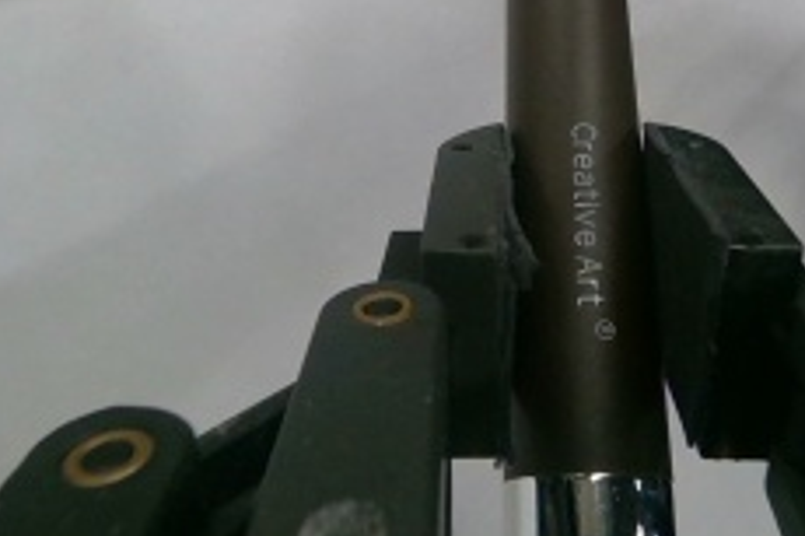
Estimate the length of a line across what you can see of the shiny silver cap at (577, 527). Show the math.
True size: about 1.7 cm
Edges: (509, 527), (673, 527)
Apparent size = 673 - 509 = 164 px
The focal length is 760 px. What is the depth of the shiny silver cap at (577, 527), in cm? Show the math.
Depth = focal length * true size / apparent size = 760 * 1.7 / 164 = 7.9 cm
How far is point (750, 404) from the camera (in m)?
0.076
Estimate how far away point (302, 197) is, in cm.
19.4
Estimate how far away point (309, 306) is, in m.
0.177
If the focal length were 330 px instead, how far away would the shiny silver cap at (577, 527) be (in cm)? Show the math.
Depth = focal length * true size / apparent size = 330 * 1.7 / 164 = 3.4 cm
